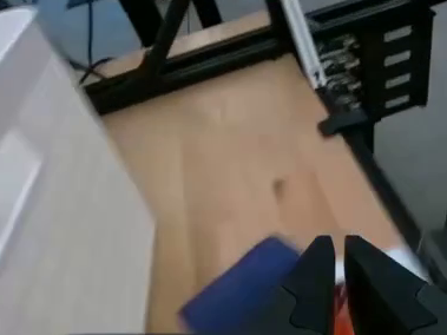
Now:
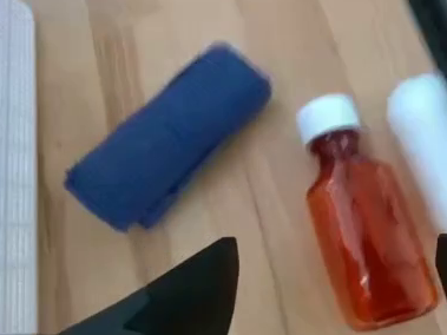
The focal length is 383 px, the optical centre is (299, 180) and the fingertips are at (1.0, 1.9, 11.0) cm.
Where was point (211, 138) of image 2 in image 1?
[269, 284]
